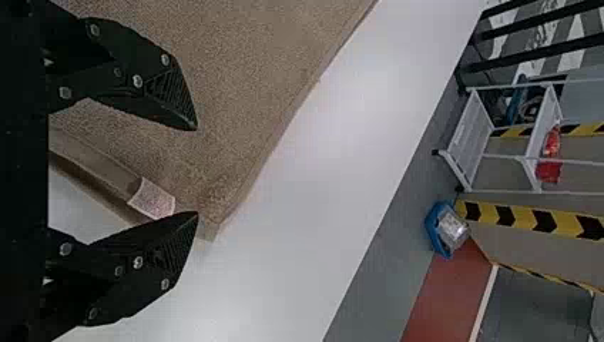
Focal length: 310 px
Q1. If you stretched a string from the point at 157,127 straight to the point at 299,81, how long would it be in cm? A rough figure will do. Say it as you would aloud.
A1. Thirteen centimetres.

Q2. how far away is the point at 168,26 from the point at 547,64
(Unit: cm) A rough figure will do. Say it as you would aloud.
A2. Three hundred ninety centimetres.

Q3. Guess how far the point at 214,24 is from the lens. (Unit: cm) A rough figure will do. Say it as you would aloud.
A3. Twenty-four centimetres.

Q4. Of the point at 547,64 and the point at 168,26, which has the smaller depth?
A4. The point at 168,26.

